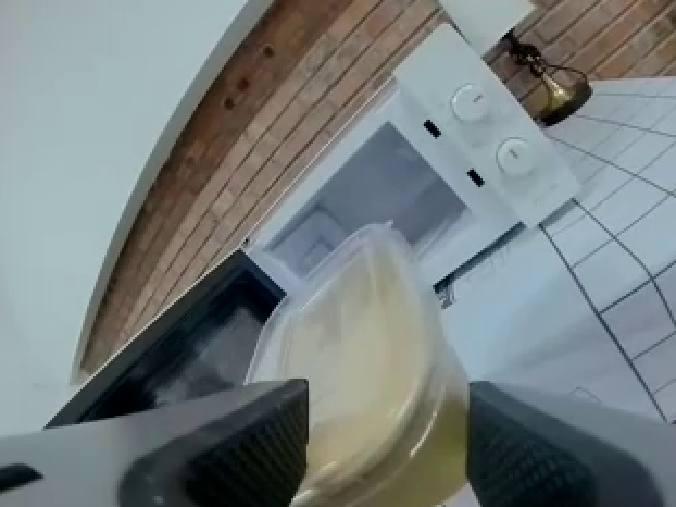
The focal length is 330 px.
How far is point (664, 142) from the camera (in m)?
0.299
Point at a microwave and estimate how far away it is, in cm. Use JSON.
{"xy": [442, 159], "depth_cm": 39.3}
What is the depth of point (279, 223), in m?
0.467
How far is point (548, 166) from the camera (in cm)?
33.9
